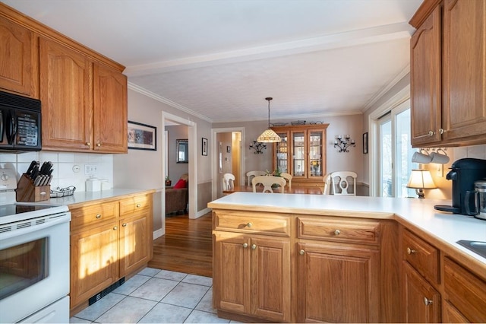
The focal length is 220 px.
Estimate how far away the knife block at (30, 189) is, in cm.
181.9
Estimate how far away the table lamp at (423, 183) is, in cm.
200.6
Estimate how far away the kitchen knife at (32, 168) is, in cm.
188.2
